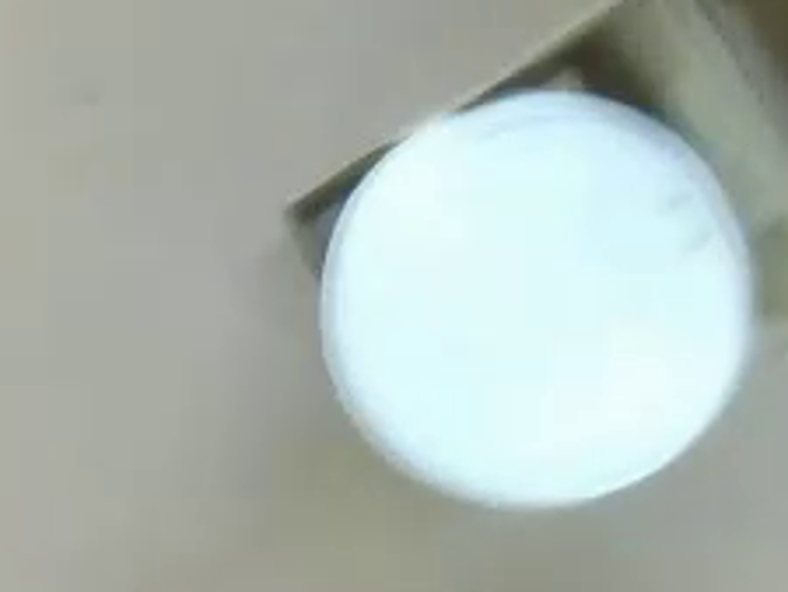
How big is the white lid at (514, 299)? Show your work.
Real size ≈ 8.9 cm
Endpoints: (323, 299), (751, 299)
Size in pixels = 751 - 323 = 428 px
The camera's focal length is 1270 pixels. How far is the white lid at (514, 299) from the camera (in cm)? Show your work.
Distance = focal length · real size / size in pixels = 1270 · 8.9 / 428 = 26.4 cm
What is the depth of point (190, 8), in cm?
42.8
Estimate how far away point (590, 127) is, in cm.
25.9
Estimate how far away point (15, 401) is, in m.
0.421
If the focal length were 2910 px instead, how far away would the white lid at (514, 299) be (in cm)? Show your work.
Distance = focal length · real size / size in pixels = 2910 · 8.9 / 428 = 60.5 cm
